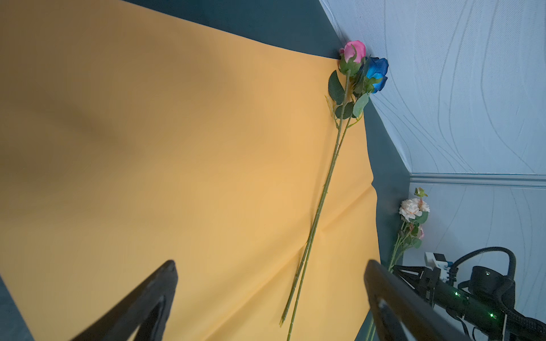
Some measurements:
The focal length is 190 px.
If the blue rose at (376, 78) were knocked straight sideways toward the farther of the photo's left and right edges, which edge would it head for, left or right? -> left
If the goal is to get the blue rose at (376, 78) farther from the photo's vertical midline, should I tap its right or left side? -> left
